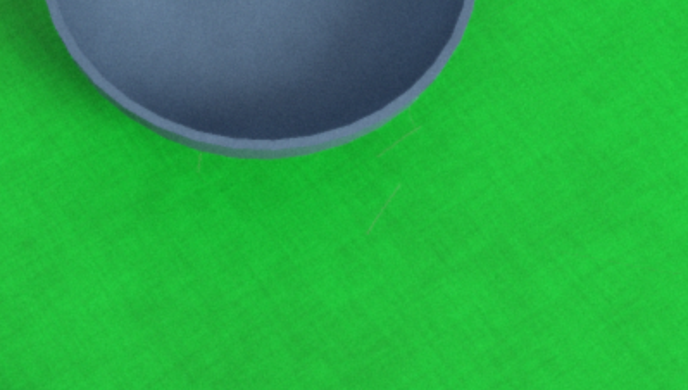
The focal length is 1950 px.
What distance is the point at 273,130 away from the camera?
596mm

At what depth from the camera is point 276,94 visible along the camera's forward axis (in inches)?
23.92

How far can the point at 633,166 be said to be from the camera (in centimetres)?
61.2

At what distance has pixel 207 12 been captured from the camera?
2.027 ft

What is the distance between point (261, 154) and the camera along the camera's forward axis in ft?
1.842

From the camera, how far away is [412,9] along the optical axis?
2.007 feet
